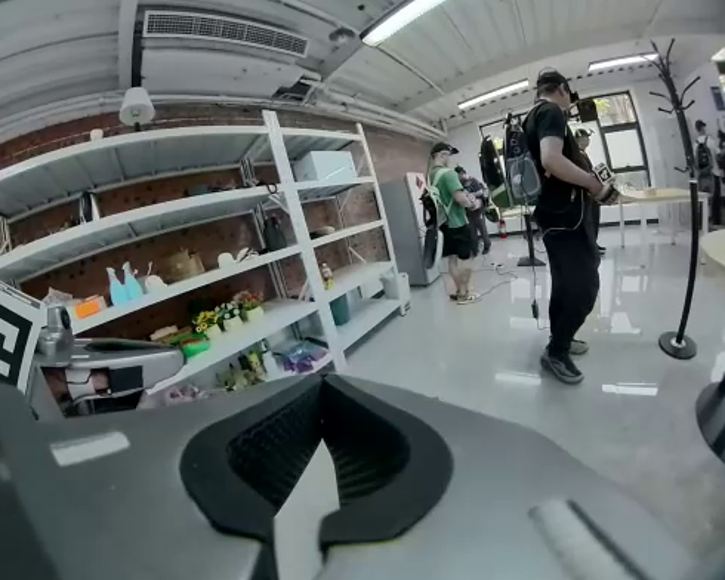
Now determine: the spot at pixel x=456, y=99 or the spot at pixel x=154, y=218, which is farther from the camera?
The spot at pixel x=456, y=99
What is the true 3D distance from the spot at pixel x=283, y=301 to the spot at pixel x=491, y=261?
3.06 m
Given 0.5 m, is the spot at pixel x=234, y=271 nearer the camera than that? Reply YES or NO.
NO
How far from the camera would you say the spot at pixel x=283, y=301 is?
1.68 m
